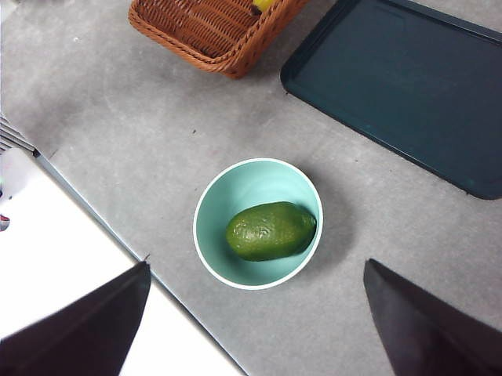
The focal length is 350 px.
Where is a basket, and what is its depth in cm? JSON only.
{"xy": [216, 34], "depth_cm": 46.3}
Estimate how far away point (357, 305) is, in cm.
31.7
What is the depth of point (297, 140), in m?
0.39
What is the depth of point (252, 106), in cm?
42.3
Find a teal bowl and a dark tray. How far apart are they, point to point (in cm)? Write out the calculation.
Teal bowl: pixel (249, 183), depth ≈ 35.8 cm
Dark tray: pixel (405, 72), depth ≈ 37.8 cm
Difference in the image plane ≈ 20.3 cm
Depth difference = 37.8 - 35.8 = 2.0 cm
Straight-line distance = √(difference in the image plane² + depth difference²) = √(20.3² + 2.0²) = 20.4 cm
